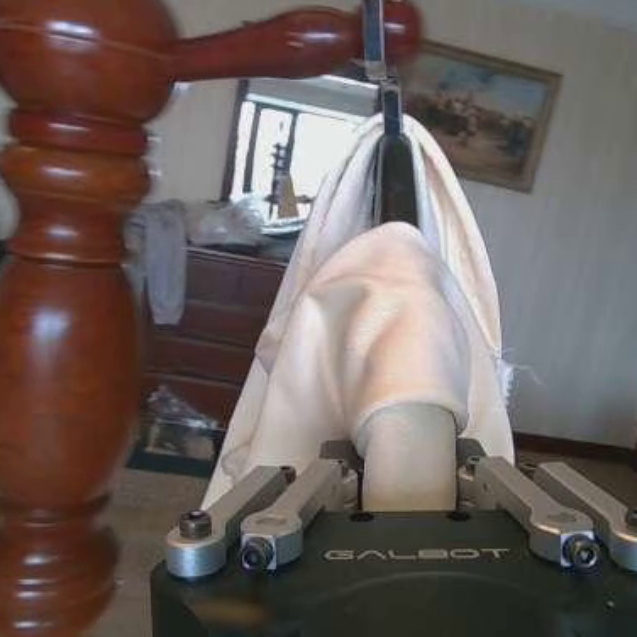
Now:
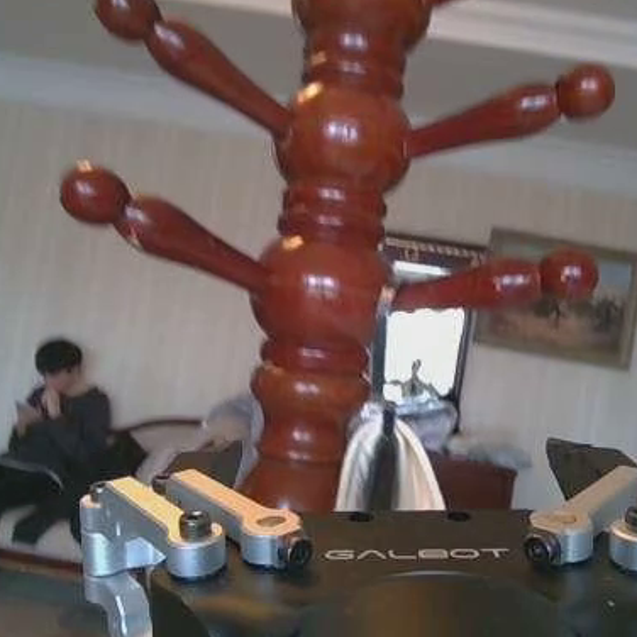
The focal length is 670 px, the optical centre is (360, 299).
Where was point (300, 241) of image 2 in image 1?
out of view
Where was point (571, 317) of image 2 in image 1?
[480, 137]
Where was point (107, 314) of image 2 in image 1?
out of view
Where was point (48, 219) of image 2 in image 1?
out of view
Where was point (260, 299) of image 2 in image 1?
out of view
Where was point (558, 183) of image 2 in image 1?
out of view
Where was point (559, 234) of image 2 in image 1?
[475, 47]
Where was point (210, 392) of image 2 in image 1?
hidden
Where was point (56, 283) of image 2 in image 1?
out of view
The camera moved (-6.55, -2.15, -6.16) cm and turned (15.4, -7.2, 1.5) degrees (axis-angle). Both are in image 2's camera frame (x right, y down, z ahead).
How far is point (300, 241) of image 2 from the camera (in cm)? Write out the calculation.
In image 1: out of view, so can't triangulate
Depth ~ 38.6 cm
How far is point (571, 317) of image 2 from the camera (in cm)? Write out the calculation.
In image 1: (480, 137)
Lens distortion: small
Without the rotation = (480, 137) rotated by (-15.4, 7.2, -1.5) degrees = (563, 314)
Parallax in x = 563 - 571 = -8 px, too small to triangulate
Depth ~ 344.8 cm
